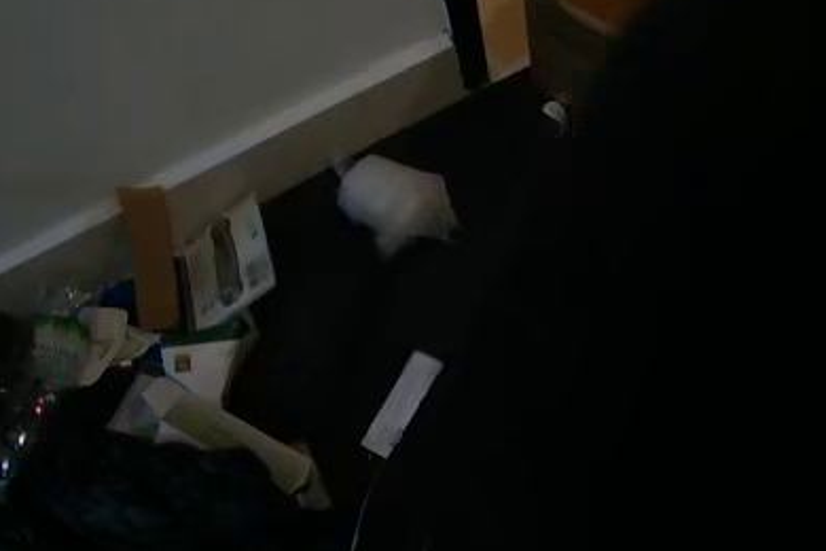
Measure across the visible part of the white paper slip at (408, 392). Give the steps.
Physical size ~ 9.0 cm
Edges: (373, 452), (429, 357)
Size in pixels = sqrt((429 - 373)**2 + (452 - 357)**2) = 110 px
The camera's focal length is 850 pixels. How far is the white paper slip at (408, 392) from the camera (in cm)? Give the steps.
Depth = focal length * physical size / size in pixels = 850 * 9.0 / 110 = 69.5 cm
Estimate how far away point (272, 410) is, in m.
0.735
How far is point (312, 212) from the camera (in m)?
0.844
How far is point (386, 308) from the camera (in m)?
0.779
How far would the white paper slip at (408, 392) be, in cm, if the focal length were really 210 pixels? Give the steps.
Depth = focal length * physical size / size in pixels = 210 * 9.0 / 110 = 17.2 cm
